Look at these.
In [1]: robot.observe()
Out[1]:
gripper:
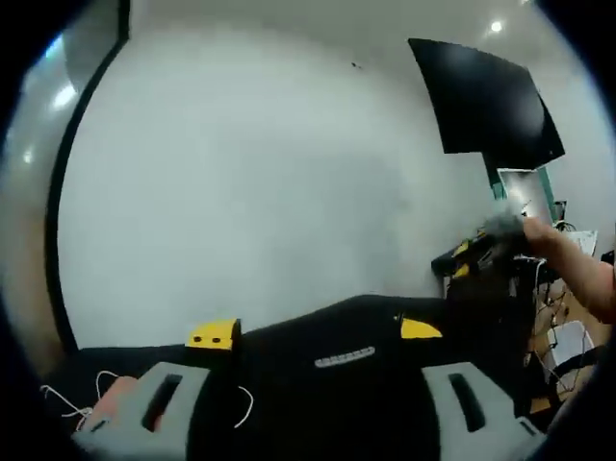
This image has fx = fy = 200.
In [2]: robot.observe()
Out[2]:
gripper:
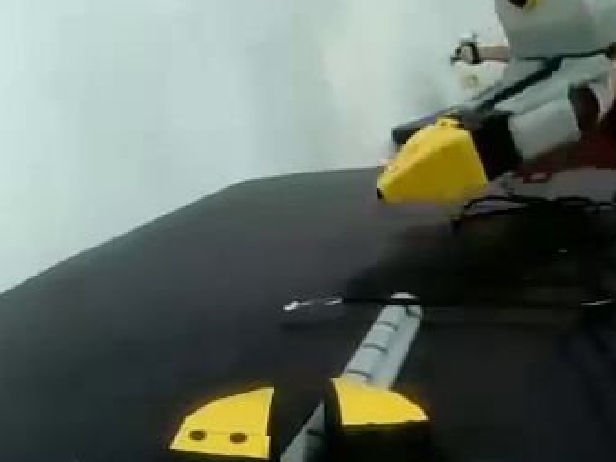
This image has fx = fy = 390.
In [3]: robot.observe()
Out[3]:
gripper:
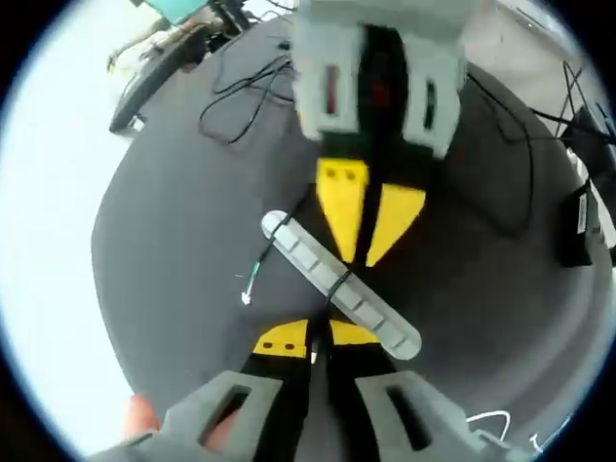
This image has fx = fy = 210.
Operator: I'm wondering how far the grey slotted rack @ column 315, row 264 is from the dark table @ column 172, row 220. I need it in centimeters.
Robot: 16 centimeters.
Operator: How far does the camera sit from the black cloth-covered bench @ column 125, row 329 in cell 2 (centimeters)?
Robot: 22 centimeters.
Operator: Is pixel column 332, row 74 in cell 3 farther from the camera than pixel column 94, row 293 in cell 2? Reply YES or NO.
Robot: NO.
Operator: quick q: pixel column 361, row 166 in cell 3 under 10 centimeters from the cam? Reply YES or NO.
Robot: YES.
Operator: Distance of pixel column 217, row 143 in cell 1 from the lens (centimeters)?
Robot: 65 centimeters.
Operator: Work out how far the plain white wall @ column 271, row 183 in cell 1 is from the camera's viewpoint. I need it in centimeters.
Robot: 74 centimeters.
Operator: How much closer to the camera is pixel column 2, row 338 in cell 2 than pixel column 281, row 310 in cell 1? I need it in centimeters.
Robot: 46 centimeters.
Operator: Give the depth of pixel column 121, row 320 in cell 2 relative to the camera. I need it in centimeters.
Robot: 23 centimeters.
